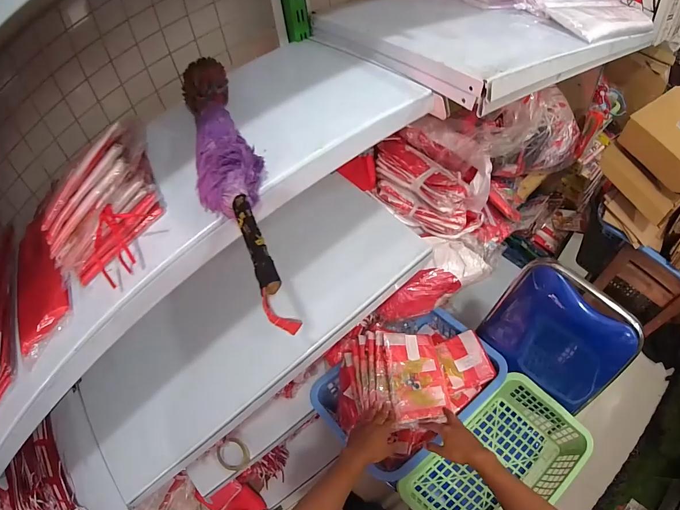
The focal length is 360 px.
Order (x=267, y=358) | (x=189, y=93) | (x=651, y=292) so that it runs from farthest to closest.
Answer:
(x=651, y=292)
(x=267, y=358)
(x=189, y=93)

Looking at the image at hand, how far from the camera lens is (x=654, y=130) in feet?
1.859

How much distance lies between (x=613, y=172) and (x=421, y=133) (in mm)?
525

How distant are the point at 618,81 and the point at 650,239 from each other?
740 mm

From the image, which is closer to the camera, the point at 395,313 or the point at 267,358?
the point at 267,358

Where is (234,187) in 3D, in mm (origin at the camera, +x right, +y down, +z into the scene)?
(-102, -62, 324)

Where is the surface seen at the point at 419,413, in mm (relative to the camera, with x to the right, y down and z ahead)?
(157, 343, 693)

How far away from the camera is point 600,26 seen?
43.0 cm

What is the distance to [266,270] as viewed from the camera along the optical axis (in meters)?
0.280

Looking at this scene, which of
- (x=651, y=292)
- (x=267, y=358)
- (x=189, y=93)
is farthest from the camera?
(x=651, y=292)

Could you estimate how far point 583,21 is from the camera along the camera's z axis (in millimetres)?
428

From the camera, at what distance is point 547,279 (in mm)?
664

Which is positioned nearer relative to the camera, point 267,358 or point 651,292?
point 267,358

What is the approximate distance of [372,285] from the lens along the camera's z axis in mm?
654

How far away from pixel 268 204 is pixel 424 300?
498mm

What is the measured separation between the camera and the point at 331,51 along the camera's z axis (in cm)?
52.9

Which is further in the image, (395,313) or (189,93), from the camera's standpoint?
(395,313)

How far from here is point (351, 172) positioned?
32.48 inches

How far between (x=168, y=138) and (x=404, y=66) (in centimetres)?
35.7

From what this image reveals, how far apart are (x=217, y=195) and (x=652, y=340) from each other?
1.987m

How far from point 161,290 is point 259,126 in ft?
0.770

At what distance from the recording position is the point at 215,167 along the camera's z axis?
0.317 meters

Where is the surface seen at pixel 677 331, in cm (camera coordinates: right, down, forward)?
(164.9, 40.8, 112.5)
